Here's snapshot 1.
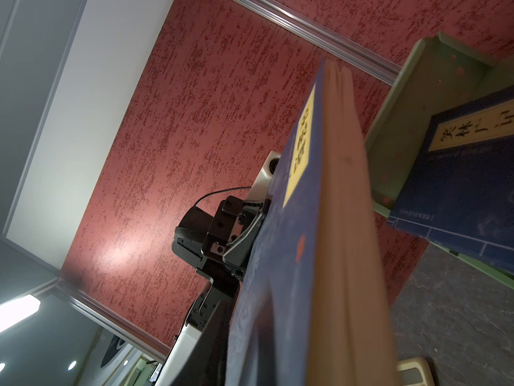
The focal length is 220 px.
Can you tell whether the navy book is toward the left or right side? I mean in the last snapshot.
right
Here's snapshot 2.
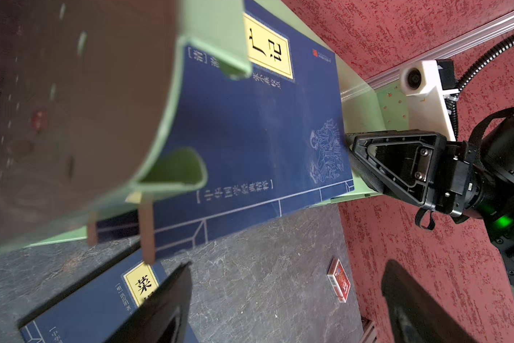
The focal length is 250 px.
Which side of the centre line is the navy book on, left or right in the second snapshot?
left
